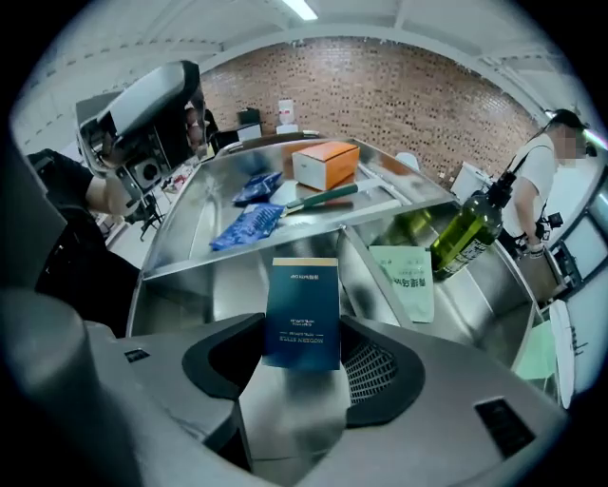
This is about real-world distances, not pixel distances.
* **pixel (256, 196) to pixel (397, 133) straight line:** 146 inches.
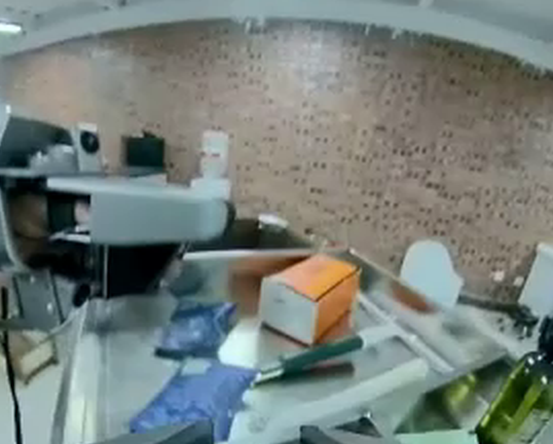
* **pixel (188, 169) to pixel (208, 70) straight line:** 53 inches.
